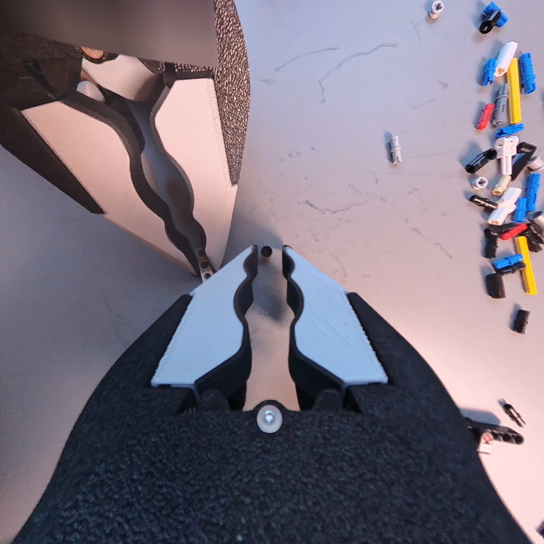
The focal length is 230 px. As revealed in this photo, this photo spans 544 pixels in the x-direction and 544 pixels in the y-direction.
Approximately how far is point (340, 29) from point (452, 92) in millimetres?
84

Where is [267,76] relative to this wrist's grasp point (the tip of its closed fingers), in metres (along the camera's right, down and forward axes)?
(-0.003, -0.116, 0.000)

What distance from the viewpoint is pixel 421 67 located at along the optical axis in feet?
0.493

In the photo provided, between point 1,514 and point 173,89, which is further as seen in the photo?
point 1,514

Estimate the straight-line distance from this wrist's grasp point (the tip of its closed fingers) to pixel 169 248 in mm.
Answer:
63

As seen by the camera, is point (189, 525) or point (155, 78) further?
point (155, 78)

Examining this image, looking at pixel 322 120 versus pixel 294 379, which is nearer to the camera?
pixel 294 379

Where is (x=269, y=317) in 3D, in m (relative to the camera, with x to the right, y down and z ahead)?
(-0.001, 0.032, 0.161)

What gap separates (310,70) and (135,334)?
21.7 centimetres

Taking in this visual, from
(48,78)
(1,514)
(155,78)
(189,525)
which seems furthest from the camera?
(1,514)

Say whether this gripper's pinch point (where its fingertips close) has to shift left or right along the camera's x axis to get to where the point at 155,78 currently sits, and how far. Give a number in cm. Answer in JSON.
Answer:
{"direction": "left", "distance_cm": 4.8}

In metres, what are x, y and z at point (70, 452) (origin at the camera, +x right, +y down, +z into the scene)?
(-0.044, 0.039, 0.049)

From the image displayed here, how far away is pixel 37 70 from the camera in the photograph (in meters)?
0.074

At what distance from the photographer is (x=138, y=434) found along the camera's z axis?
52 mm

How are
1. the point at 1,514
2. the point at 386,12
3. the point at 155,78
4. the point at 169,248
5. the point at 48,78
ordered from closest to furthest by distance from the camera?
the point at 48,78, the point at 155,78, the point at 169,248, the point at 386,12, the point at 1,514

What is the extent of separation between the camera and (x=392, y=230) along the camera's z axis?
0.156m

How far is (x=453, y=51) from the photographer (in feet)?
0.490

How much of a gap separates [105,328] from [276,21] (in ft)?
0.785

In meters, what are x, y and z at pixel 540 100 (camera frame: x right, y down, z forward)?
(0.176, -0.112, 0.149)

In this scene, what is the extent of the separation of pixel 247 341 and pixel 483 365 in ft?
0.594

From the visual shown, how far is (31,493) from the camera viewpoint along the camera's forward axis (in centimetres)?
16.9

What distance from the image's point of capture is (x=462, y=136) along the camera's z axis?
0.498 ft

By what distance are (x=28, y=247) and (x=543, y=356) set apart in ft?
1.204

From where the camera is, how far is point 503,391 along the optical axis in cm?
15.9

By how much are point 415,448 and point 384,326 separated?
0.129 feet

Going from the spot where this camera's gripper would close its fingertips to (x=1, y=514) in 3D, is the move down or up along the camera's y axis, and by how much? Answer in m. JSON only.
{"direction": "down", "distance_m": 0.195}

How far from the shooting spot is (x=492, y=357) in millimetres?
159
